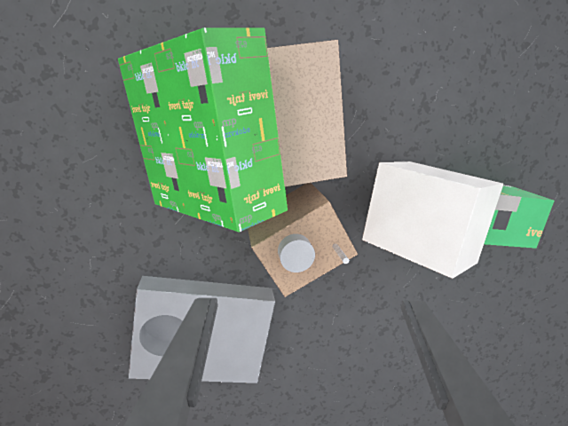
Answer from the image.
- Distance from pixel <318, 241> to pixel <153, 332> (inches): 6.7
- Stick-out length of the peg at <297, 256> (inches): 0.4
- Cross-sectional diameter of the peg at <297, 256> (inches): 0.9
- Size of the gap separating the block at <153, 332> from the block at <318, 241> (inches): 1.0
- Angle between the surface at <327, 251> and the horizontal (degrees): 0
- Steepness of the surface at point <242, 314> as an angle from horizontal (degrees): 0
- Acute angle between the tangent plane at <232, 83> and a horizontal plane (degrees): 35
